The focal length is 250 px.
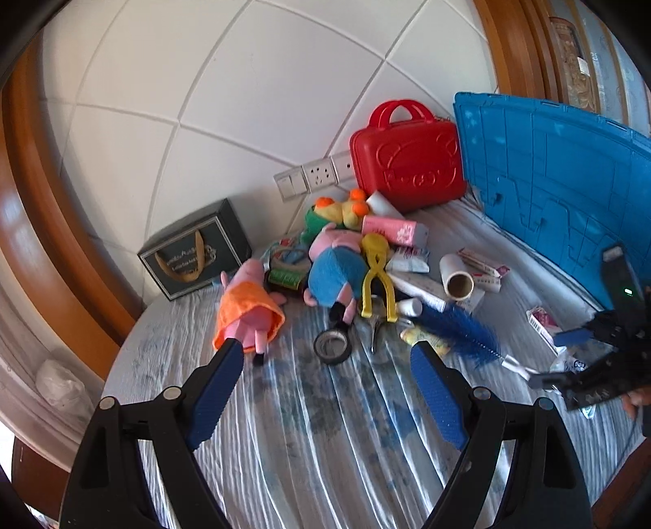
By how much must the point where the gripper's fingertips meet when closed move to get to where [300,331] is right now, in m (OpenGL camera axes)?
(-0.041, -0.062, -0.291)

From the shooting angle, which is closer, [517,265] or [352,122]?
[517,265]

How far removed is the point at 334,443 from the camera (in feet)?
0.841

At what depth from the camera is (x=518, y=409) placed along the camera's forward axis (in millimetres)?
60

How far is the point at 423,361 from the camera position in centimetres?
10.0

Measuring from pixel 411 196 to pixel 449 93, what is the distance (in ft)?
1.437

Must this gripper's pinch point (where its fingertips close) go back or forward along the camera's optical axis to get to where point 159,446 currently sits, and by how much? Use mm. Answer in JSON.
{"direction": "back", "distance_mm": 84}

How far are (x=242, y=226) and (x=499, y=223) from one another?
0.671 metres

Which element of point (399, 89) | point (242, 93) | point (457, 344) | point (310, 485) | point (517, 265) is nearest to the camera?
point (310, 485)

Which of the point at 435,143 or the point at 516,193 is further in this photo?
the point at 435,143

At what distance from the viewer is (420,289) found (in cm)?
36.1

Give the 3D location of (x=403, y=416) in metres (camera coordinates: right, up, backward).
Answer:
(0.096, -0.172, -0.259)

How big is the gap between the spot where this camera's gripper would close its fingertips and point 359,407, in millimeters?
212

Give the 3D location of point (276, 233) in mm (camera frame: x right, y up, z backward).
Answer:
(-143, 125, -729)

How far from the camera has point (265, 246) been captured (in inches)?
27.58

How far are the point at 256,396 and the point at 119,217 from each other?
2.182ft

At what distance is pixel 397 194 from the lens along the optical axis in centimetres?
57.4

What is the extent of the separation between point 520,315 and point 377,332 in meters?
0.238

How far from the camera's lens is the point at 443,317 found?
0.330m

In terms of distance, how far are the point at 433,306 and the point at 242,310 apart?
289mm

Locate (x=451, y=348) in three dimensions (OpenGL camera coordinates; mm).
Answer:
(173, -99, -302)

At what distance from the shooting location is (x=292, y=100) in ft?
1.733

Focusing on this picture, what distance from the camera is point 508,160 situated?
1.016ft

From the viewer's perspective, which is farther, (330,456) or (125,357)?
(125,357)

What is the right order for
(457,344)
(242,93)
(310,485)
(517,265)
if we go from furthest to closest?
1. (242,93)
2. (517,265)
3. (457,344)
4. (310,485)

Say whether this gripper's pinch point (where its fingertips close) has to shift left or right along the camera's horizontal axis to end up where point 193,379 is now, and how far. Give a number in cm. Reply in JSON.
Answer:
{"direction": "left", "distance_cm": 4.9}

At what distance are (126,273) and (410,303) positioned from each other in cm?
85.1
